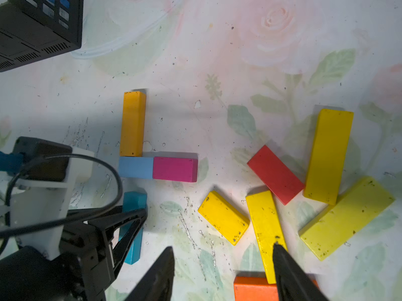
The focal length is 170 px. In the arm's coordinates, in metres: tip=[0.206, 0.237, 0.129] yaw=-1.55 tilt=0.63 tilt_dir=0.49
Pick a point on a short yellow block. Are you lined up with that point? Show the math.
Short yellow block: at (222, 216)
Going straight down, the gripper lands at: (247, 209)
Gap right in the image ≈ -0.030 m
Gap up in the image ≈ -0.009 m
Image right, in the arm's axes = (cos(yaw), sin(yaw)) = (cos(-1.55), sin(-1.55)) = (0.021, -1.000)
Image up, in the arm's axes = (-sin(yaw), cos(yaw)) = (1.000, 0.021)
Move = gap right × image right + gap up × image up = -0.030 × (0.021, -1.000) + (-0.009) × (1.000, 0.021) = (-0.010, 0.030) m
Target = tip + move = (0.206, 0.237) + (-0.010, 0.030) = (0.196, 0.267) m
Length of the move = √((-0.010)² + 0.030²) = 0.032 m
Lined up (within 0.02 m)? 0.032 ≥ 0.02, so no
